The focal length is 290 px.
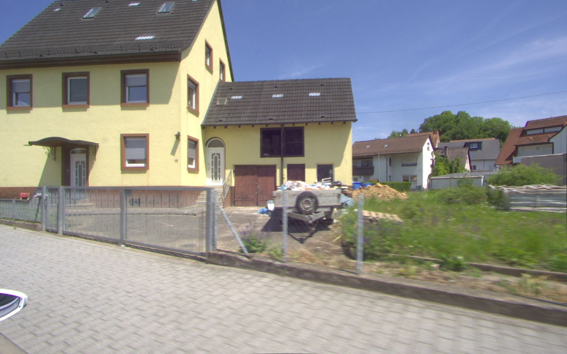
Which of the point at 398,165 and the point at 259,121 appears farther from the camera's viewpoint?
the point at 398,165

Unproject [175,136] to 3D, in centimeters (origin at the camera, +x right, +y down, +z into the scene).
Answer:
(-489, -199, 1311)

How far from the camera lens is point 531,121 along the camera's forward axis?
50818 mm

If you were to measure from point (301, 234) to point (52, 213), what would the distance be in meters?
7.07

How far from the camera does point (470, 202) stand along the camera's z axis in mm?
9827

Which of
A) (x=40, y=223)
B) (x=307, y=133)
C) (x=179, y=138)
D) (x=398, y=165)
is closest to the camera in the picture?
(x=40, y=223)

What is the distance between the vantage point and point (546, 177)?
14.9m

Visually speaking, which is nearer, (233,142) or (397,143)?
(233,142)

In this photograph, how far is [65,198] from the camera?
307 inches

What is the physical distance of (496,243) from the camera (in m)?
4.77

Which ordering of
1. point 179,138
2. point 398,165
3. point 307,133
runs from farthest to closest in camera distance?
1. point 398,165
2. point 307,133
3. point 179,138

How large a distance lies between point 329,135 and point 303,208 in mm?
8101

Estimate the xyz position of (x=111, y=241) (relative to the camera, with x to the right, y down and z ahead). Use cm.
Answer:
(-413, 136, 694)

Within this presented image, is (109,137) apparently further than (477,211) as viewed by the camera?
Yes

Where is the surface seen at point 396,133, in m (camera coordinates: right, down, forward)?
(25.84, -10.91, 66.65)

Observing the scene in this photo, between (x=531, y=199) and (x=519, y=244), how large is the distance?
477 centimetres

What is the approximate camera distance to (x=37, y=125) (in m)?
13.8

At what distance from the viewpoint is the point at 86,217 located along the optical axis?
726 centimetres

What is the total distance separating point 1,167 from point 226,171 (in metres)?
10.7

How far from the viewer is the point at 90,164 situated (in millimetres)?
13466

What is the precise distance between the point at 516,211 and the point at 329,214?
5.14m

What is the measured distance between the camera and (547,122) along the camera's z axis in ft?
159

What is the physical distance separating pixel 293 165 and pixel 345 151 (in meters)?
2.83
